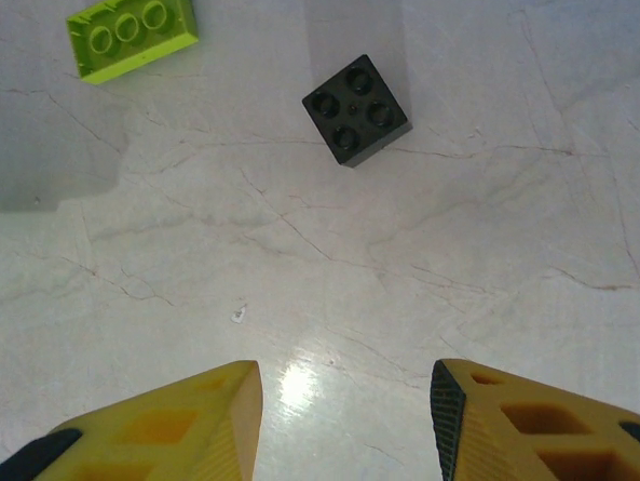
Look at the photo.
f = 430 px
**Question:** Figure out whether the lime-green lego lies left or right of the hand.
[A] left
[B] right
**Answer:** A

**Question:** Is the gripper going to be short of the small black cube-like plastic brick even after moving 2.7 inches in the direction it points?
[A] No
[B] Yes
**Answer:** B

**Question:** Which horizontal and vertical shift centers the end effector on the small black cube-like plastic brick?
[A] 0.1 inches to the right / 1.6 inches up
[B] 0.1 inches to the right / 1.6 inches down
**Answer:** A

